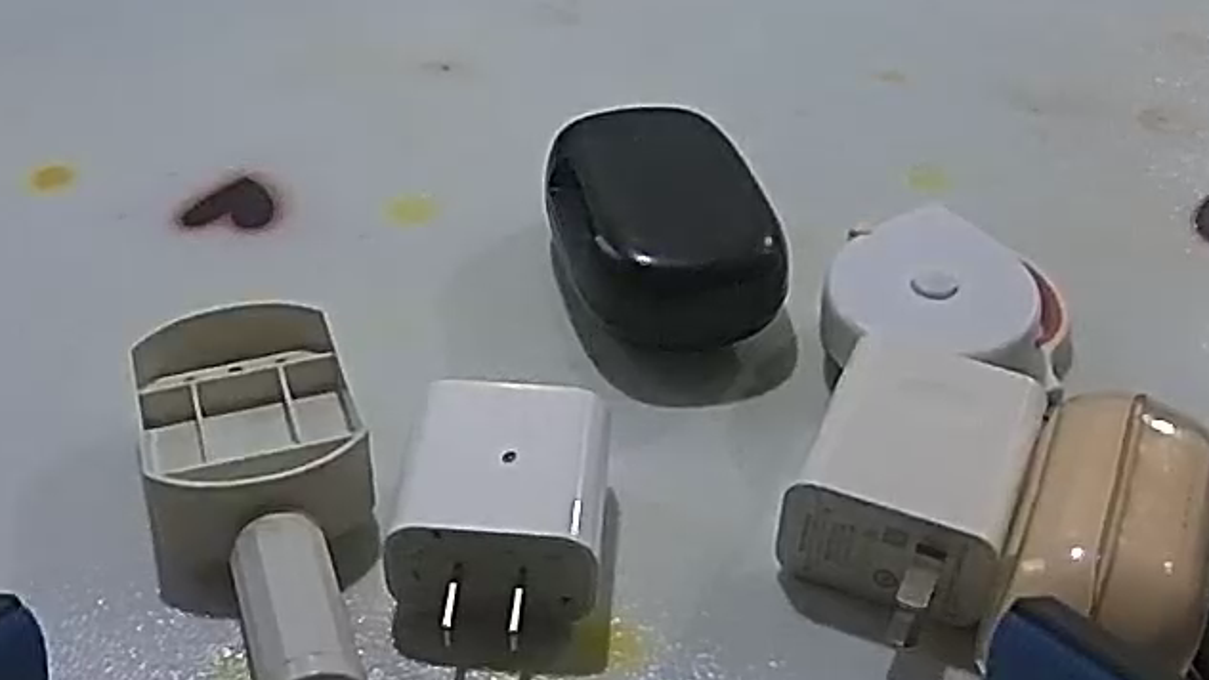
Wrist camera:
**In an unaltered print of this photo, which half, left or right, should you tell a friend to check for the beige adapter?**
left

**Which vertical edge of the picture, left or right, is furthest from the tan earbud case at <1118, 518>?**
left

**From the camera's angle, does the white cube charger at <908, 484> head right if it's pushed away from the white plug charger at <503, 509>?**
yes

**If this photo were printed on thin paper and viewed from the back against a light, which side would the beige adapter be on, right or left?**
right

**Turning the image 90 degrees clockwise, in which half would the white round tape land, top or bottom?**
bottom

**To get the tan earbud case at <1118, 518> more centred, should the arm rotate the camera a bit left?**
no

